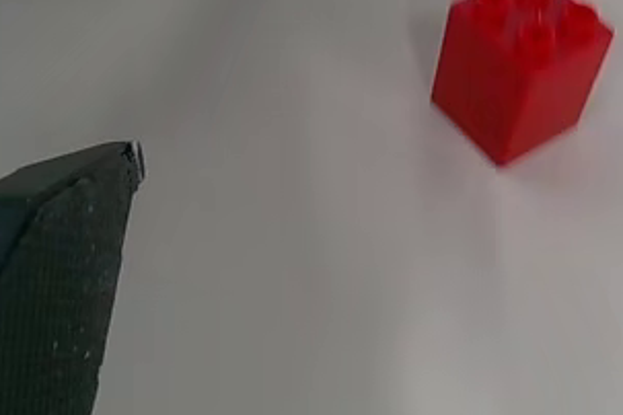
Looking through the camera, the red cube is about 19.9 cm away.
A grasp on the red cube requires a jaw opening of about 4.7 cm.
